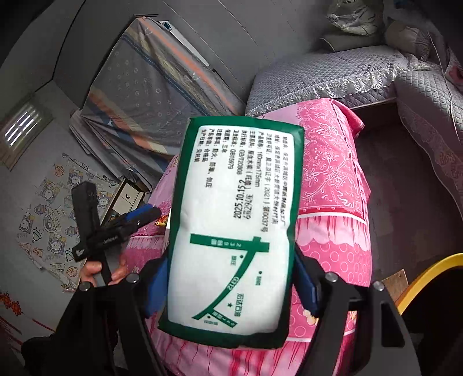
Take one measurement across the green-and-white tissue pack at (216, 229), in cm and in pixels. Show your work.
Real size ≈ 6.9 cm
Endpoints: (170, 225), (294, 238)
Size in the image = sqrt((294 - 170)^2 + (238 - 225)^2) = 125 px
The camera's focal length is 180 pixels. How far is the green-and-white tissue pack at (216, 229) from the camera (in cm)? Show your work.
Distance from the camera = focal length * real size / size in the image = 180 * 6.9 / 125 = 9.9 cm
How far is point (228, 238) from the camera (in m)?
0.089
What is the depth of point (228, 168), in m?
0.099
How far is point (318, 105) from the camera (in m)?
0.412
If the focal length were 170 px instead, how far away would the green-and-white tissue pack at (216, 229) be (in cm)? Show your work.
Distance from the camera = focal length * real size / size in the image = 170 * 6.9 / 125 = 9.4 cm
